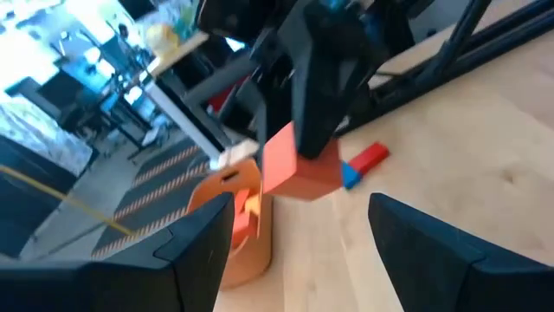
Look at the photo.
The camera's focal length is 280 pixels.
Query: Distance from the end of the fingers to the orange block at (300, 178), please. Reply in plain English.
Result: The Euclidean distance from the gripper fingertips to the orange block at (300, 178) is 1.0 in.
